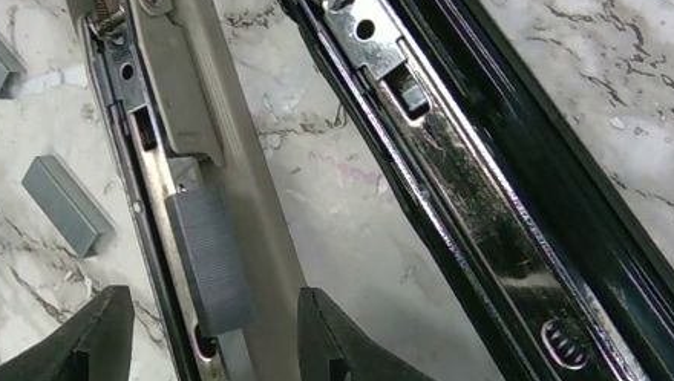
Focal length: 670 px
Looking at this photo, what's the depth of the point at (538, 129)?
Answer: Around 0.138 m.
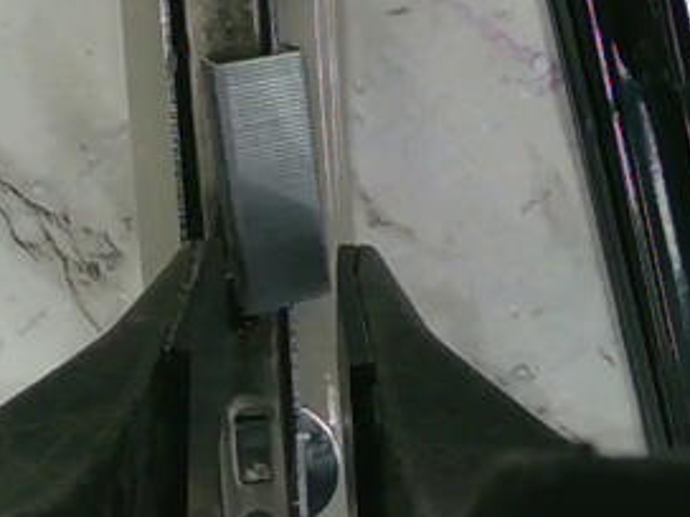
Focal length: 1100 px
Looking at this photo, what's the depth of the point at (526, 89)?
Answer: Around 0.178 m.
